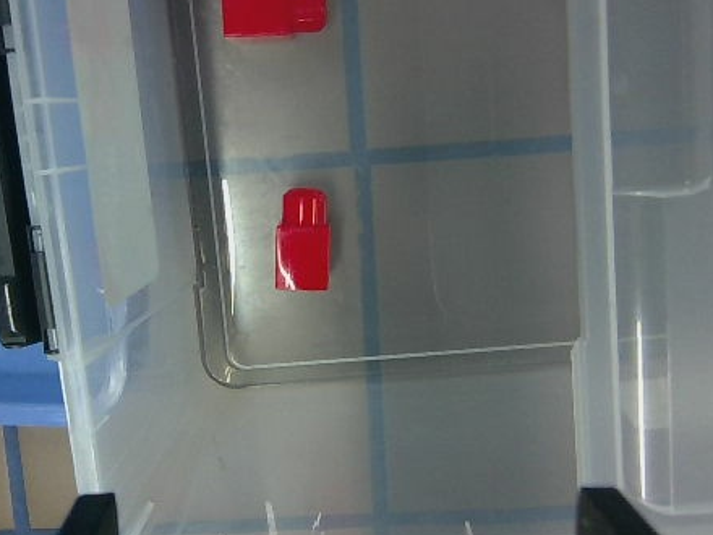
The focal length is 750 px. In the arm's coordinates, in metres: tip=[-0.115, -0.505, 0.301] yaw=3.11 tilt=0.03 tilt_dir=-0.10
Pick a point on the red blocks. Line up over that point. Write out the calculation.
Red blocks: pixel (305, 239)
Where the gripper would land: (326, 282)
Offset right in the picture: about -0.011 m
Offset up in the picture: about 0.026 m
Picture right, in the arm's axes = (cos(yaw), sin(yaw)) = (cos(3.11), sin(3.11)) = (-1.000, 0.032)
Picture up, in the arm's axes = (-sin(yaw), cos(yaw)) = (-0.032, -1.000)
Move = offset right * picture right + offset up * picture up = -0.011 * (-1.000, 0.032) + 0.026 * (-0.032, -1.000) = (0.010, -0.026) m
Goal = tip + move = (-0.115, -0.505) + (0.010, -0.026) = (-0.105, -0.531) m
Length of the move = sqrt(0.010^2 + (-0.026)^2) = 0.028 m
Lined up to begin with (within 0.02 m)? 0.028 >= 0.02, so no
